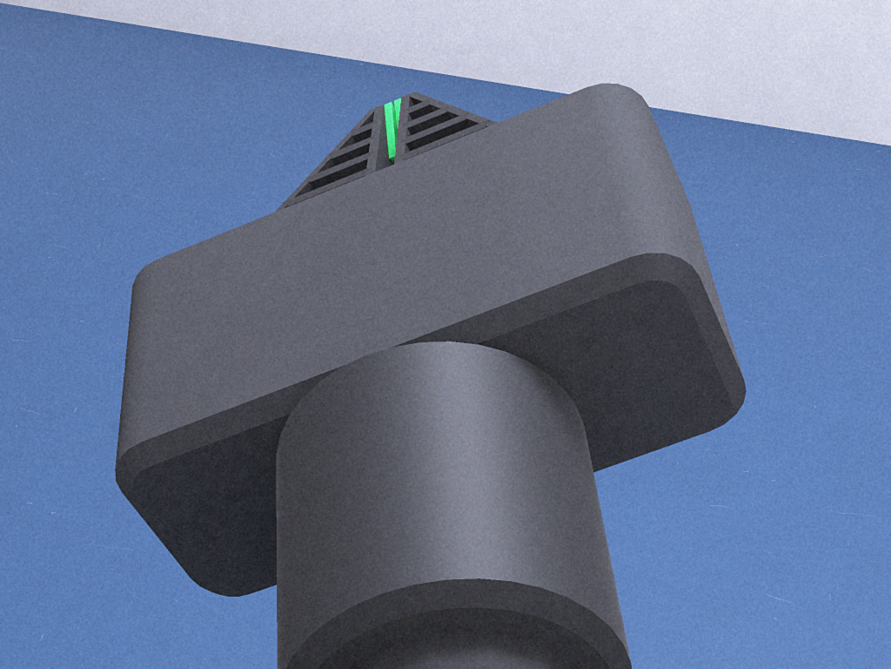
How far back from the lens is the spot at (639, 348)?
Maybe 1.0 feet.
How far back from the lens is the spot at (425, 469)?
Maybe 0.9 feet.
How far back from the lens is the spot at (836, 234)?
Maybe 7.4 feet.
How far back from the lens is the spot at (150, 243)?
Maybe 7.3 feet.
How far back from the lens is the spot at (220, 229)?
Maybe 7.4 feet.
